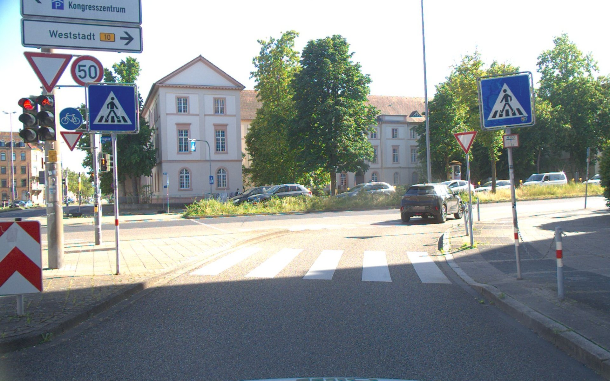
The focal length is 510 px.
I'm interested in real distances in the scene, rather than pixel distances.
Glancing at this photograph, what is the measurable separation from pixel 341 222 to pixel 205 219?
7.19 metres

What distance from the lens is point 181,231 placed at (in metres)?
18.9

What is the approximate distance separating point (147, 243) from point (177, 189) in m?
42.4

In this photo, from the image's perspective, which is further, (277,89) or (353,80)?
(277,89)

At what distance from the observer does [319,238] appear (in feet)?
49.1

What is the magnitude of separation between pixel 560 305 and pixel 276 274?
15.3 ft

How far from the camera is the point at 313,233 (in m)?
16.9

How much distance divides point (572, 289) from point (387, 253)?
5464 millimetres

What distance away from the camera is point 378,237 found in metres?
15.5

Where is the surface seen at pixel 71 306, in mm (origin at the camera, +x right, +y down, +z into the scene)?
(-2796, 1332, 6021)

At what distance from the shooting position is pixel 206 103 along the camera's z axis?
57005mm

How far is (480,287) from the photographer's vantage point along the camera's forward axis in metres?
7.97

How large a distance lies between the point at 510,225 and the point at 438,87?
43138 mm

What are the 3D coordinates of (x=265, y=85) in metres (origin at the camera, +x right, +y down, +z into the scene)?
(-5.19, -11.18, 59.18)

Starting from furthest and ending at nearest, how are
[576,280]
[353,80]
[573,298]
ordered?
[353,80], [576,280], [573,298]

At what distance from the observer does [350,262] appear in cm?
1070

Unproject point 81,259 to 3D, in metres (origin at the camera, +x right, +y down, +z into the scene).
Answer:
(-4.91, 1.49, 11.04)

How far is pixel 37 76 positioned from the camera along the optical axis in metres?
9.48

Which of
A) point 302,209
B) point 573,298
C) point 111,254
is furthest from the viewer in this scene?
point 302,209

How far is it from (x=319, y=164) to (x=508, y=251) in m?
39.7

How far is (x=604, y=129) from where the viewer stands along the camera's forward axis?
63957 millimetres

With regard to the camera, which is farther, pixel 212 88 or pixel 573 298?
pixel 212 88
